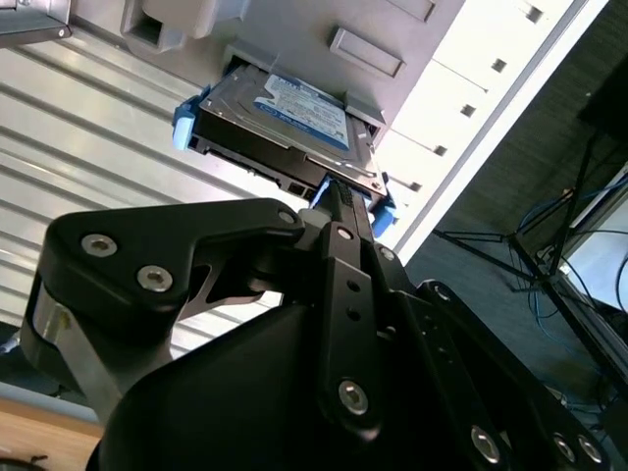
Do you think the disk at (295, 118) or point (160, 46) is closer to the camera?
The disk at (295, 118).
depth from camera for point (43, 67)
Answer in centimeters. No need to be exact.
32 centimeters.
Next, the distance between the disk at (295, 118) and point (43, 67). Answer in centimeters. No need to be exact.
24 centimeters.
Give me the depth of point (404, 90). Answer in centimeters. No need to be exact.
31 centimeters.
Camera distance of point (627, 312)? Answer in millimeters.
1312 millimeters.
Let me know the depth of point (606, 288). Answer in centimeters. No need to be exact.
127 centimeters.
